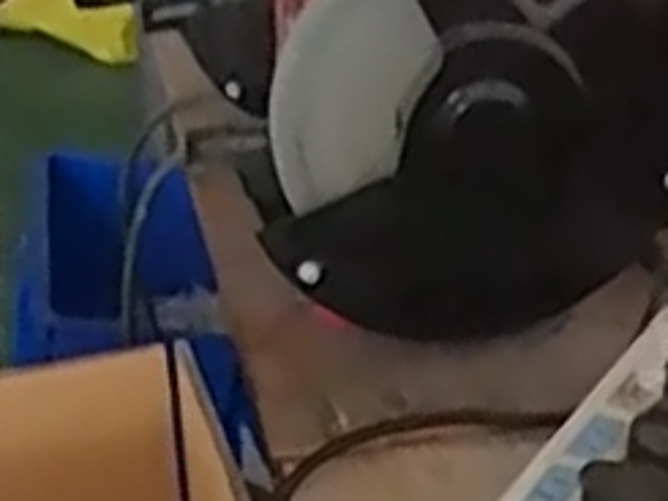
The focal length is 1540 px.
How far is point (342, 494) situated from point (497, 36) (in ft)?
0.722

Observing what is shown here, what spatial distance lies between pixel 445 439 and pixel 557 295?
10.8cm

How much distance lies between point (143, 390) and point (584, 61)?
27.3 cm

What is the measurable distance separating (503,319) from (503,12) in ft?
0.558

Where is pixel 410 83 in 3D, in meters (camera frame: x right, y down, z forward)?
(0.036, -0.078, 0.713)

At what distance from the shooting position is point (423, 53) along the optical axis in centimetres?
70.6

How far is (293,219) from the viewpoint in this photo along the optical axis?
2.388 feet

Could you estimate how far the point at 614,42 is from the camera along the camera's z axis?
71.3 cm

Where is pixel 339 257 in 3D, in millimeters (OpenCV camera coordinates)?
(3, 3, 744)

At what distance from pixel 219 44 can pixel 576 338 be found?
319 mm

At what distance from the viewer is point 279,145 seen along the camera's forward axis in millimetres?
733

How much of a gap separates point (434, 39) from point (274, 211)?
0.123 metres

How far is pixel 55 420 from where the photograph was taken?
76.9 centimetres

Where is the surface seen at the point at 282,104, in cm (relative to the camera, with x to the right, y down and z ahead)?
(-2.4, -6.9, 72.4)

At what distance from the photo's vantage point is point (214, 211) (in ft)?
3.406

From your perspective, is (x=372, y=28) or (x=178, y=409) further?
(x=178, y=409)

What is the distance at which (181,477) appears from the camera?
0.810 meters

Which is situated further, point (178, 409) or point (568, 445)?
point (178, 409)

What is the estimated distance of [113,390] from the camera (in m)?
0.772

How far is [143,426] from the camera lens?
31.03 inches
